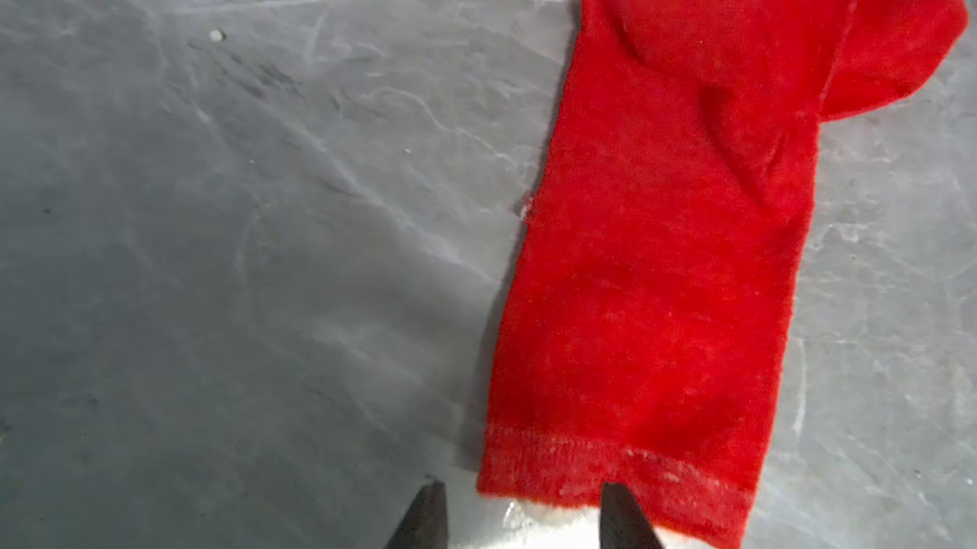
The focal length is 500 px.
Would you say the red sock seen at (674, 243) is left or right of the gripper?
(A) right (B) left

A

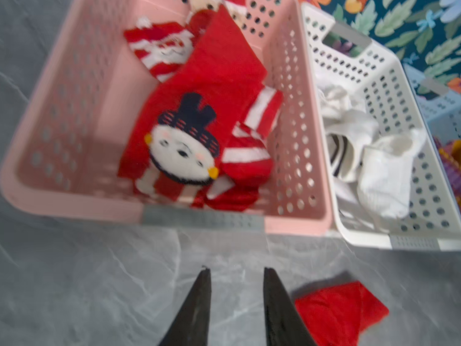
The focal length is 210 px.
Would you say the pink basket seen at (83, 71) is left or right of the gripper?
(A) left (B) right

A

